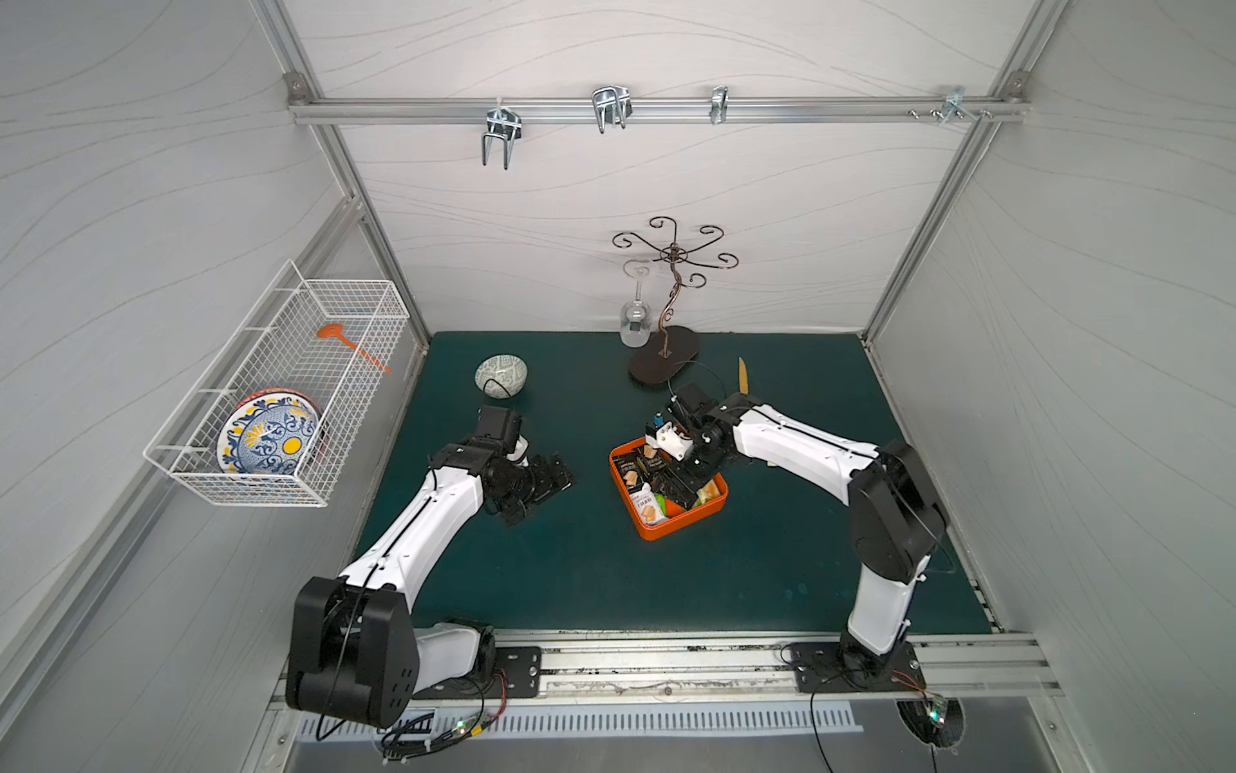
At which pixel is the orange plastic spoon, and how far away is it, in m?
(330, 331), 0.797 m
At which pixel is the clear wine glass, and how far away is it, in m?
(635, 321), 0.973 m
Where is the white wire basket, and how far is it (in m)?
(275, 417), 0.634 m
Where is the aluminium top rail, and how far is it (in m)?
(302, 111), 0.791 m
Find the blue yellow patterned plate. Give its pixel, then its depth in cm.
(268, 432), 63.1 cm
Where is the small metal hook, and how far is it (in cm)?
(718, 112), 79.3 cm
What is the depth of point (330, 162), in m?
0.882
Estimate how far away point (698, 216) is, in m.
1.016
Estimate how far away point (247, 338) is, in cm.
67.9
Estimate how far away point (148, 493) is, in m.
0.523
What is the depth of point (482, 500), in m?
0.595
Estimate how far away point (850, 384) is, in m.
1.133
